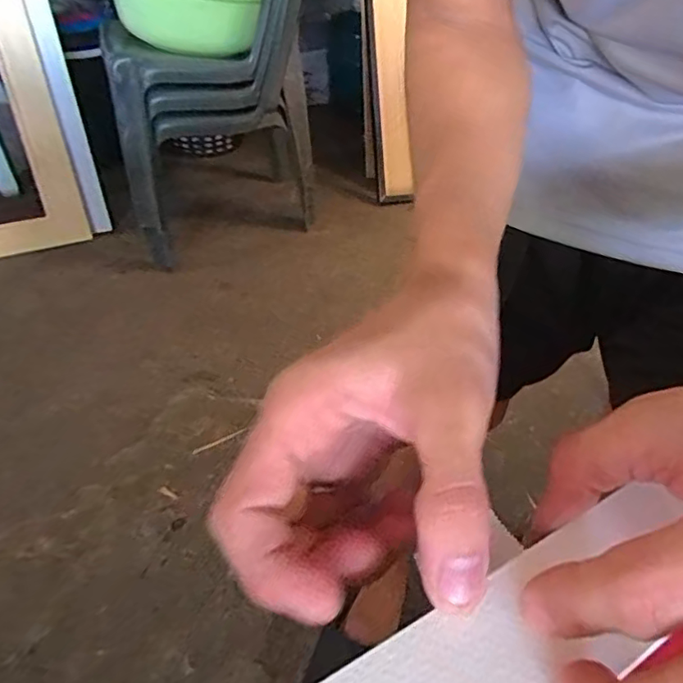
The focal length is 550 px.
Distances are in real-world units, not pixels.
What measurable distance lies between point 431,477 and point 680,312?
337 mm

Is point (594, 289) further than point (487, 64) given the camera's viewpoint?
Yes

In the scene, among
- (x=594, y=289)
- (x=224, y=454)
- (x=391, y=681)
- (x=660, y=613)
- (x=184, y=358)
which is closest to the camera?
(x=660, y=613)

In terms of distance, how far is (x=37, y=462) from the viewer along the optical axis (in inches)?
45.70

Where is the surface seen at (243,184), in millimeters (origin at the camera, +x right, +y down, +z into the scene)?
(-325, -577, 1969)

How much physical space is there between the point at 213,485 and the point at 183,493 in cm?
4.9

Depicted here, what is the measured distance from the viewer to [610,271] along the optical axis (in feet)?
1.34

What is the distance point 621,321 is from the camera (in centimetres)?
42.4

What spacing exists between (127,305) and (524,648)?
139.5 cm

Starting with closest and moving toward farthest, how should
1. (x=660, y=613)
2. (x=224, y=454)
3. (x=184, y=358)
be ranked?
(x=660, y=613)
(x=224, y=454)
(x=184, y=358)

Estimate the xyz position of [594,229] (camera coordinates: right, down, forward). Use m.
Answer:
(0.191, -0.084, 0.374)

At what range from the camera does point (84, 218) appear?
63.71 inches

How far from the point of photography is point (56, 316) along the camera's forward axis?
1.44m

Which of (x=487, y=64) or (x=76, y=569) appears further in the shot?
(x=76, y=569)

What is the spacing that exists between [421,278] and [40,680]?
0.93 metres

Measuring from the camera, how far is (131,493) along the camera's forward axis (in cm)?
109.9

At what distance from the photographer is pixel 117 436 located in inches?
46.42

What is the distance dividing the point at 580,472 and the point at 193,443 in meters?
1.05

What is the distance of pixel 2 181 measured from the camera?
1742mm

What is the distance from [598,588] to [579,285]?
33.9cm

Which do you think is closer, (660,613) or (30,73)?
(660,613)

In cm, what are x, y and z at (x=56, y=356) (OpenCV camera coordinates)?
(-58.2, 0.3, 135.1)

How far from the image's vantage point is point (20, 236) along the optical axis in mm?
1633
